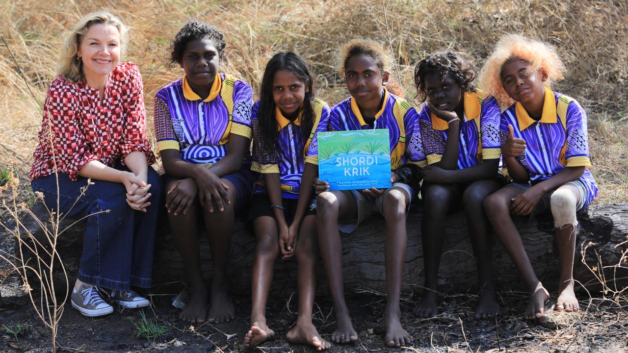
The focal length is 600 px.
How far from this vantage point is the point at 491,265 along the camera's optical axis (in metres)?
3.31

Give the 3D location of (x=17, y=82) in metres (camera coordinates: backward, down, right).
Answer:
(-6.23, -0.97, -3.06)

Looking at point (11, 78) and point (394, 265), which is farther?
point (11, 78)

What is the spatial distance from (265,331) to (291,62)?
1485 millimetres

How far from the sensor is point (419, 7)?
6.40m

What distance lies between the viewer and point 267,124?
3.47m

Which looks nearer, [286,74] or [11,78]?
[286,74]

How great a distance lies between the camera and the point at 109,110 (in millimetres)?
3449

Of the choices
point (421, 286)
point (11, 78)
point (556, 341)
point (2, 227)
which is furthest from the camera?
point (11, 78)

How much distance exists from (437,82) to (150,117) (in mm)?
3210

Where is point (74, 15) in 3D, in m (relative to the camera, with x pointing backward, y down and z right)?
(-7.03, -1.88, -2.79)

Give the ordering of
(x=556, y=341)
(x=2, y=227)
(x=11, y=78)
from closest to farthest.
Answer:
(x=556, y=341) < (x=2, y=227) < (x=11, y=78)

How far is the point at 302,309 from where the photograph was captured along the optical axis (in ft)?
9.86

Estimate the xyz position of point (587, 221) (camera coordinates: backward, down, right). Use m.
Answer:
(-3.23, 0.24, 1.46)

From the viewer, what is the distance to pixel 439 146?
3373mm

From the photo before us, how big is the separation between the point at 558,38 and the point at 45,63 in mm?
5352

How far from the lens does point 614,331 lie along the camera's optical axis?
116 inches

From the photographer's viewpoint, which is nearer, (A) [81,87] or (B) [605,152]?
(A) [81,87]

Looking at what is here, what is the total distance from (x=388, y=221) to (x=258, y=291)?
753mm

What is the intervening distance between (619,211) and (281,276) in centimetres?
189

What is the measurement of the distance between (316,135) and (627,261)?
177cm

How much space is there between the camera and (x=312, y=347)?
290 centimetres

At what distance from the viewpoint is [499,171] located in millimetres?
3543
